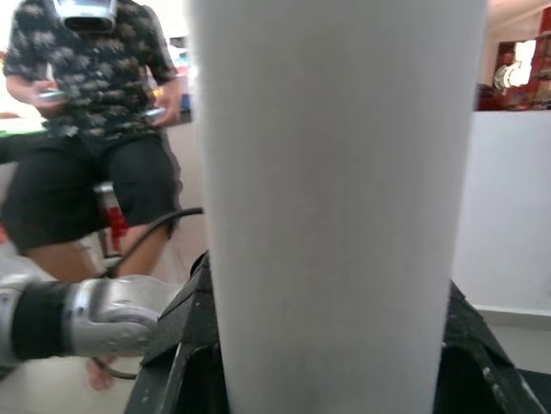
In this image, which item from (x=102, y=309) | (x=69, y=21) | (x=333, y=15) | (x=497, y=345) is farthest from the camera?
(x=69, y=21)

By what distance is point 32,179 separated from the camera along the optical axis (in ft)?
3.293

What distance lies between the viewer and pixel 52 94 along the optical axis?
1.094 meters

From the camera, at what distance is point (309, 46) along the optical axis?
46 millimetres

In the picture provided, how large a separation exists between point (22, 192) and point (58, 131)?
0.804 feet

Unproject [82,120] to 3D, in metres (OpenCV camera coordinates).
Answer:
(-0.635, -0.265, 1.130)

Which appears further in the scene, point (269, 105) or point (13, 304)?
point (13, 304)

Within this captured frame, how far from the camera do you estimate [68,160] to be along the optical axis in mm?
1068

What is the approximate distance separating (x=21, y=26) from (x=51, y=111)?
245 millimetres

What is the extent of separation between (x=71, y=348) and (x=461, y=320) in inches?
10.76

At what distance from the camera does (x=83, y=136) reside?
1.134 meters

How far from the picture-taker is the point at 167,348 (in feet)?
0.203

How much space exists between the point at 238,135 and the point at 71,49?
4.209 feet

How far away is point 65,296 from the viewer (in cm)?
27.2

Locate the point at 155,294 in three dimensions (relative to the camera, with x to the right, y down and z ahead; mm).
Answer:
(-95, 72, 270)

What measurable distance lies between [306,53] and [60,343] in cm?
30.0

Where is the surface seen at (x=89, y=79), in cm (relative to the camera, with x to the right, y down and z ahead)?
(-59.6, -38.7, 110.4)

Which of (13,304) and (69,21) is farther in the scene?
(69,21)

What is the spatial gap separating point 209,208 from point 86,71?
1262 mm

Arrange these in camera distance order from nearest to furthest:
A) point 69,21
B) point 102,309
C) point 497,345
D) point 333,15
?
point 333,15, point 497,345, point 102,309, point 69,21

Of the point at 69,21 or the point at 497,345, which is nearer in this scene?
the point at 497,345

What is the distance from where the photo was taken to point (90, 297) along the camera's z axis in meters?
0.252

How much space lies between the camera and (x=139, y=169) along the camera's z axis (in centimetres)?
108.5
